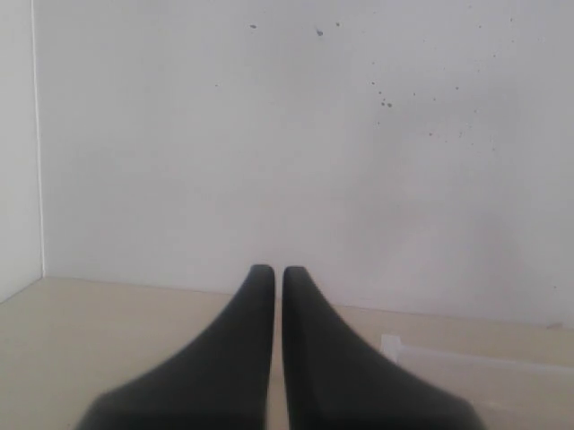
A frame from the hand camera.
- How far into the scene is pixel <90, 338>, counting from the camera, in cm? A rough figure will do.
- 59 cm
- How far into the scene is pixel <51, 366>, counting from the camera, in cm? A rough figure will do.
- 52 cm
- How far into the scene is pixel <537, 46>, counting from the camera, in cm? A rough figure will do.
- 57 cm
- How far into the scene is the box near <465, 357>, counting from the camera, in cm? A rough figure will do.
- 53 cm
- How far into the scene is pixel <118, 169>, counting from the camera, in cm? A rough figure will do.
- 70 cm
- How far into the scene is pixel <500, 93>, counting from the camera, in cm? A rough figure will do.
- 59 cm
